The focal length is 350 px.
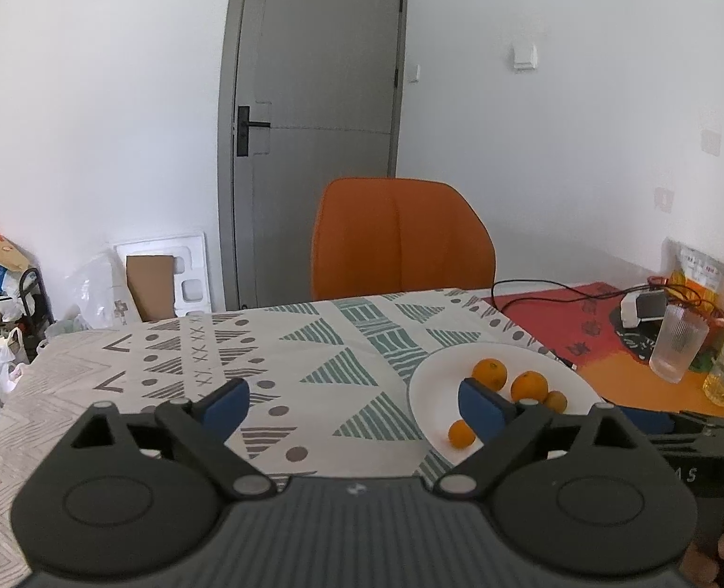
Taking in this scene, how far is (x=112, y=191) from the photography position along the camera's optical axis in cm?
124.5

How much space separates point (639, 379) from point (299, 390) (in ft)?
1.540

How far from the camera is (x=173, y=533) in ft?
0.135

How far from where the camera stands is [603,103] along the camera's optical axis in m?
0.665

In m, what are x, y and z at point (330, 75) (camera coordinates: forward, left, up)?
(1.427, 0.146, 1.030)

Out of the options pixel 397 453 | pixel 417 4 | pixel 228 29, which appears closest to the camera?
pixel 397 453

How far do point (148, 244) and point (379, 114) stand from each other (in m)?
1.277

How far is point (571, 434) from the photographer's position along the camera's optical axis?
0.262 ft

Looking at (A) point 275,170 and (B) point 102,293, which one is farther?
(A) point 275,170

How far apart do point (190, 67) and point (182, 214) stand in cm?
68.7

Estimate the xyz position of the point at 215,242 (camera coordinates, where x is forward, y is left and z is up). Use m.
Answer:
(1.545, 0.686, 0.243)

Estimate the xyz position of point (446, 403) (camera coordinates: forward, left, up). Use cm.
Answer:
(31.8, -8.1, -10.4)

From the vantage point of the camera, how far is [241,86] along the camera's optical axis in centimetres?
129.7

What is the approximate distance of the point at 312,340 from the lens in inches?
16.69

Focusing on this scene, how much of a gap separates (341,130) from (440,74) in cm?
54.0

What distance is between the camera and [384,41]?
1443mm

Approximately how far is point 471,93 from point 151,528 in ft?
4.686

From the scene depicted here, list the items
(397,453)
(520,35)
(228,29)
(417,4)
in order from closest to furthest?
(397,453) → (520,35) → (228,29) → (417,4)

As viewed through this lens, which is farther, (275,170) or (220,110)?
(275,170)

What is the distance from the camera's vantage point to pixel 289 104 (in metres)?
1.418

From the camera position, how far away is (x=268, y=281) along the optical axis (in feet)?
5.605

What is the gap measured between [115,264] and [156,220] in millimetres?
277
